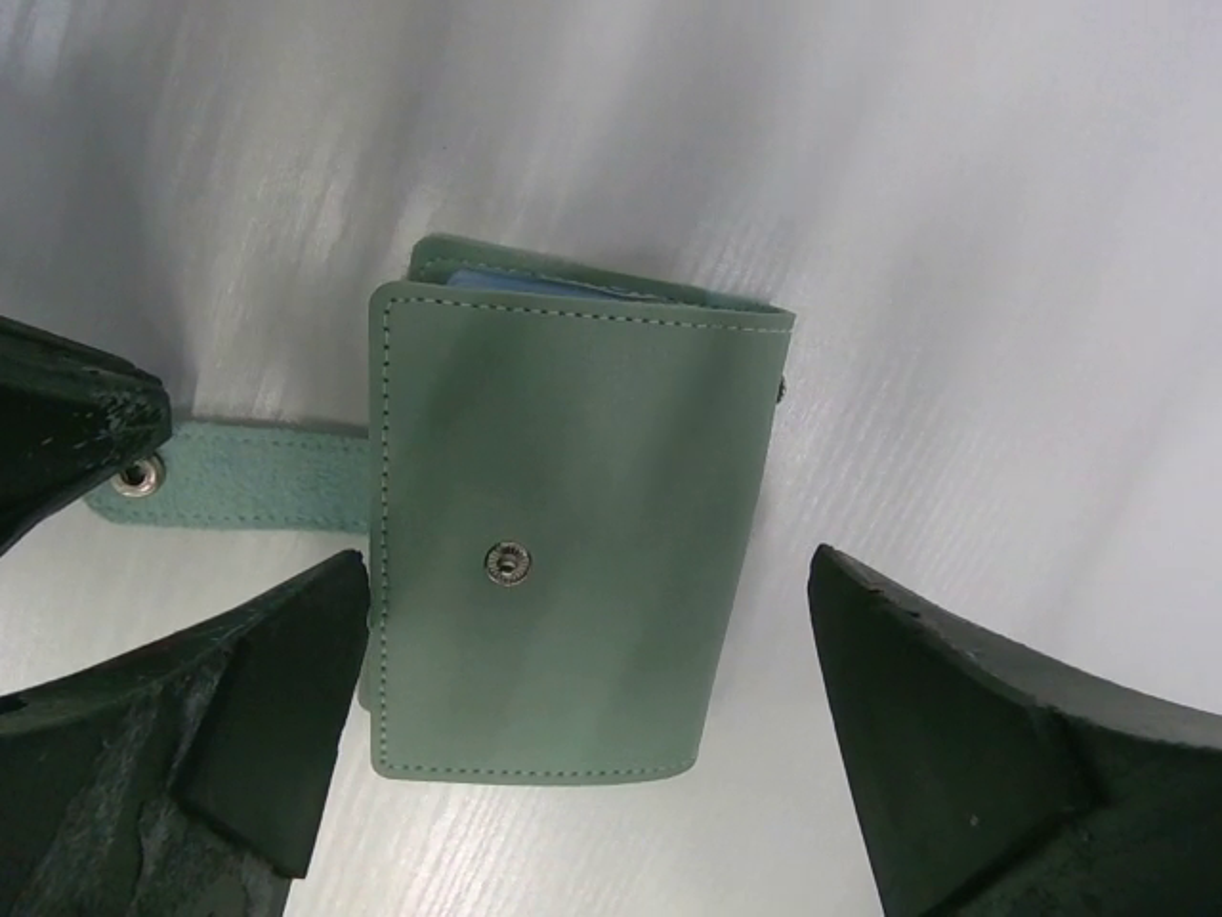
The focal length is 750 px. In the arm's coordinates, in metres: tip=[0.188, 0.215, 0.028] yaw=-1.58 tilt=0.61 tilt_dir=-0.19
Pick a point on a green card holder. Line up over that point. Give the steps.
Green card holder: at (573, 516)
Going straight down, the gripper lands at: (592, 566)
Gap right in the image: about -0.004 m
Gap up in the image: about 0.011 m
Image right, in the arm's axes = (cos(yaw), sin(yaw)) = (cos(-1.58), sin(-1.58)) = (-0.009, -1.000)
Image up, in the arm's axes = (-sin(yaw), cos(yaw)) = (1.000, -0.009)
Move = gap right * image right + gap up * image up = -0.004 * (-0.009, -1.000) + 0.011 * (1.000, -0.009) = (0.011, 0.004) m
Goal = tip + move = (0.188, 0.215) + (0.011, 0.004) = (0.199, 0.219) m
Length of the move = sqrt(0.011^2 + 0.004^2) = 0.012 m
Already lined up (within 0.02 m)? 0.012 < 0.02, so yes
